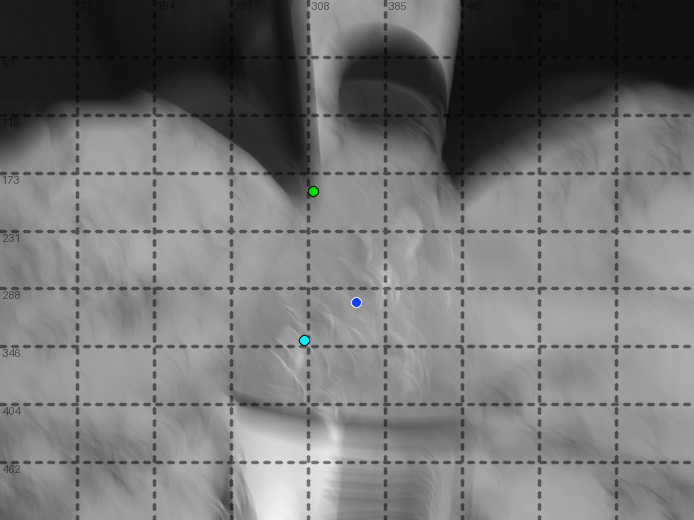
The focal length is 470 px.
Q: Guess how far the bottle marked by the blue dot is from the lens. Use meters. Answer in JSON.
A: {"answer_m": 0.10}
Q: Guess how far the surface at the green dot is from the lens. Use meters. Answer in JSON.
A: {"answer_m": 0.11}
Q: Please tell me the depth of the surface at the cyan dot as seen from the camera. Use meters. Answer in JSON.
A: {"answer_m": 0.10}
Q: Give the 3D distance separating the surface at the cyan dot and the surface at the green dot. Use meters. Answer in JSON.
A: {"answer_m": 0.04}
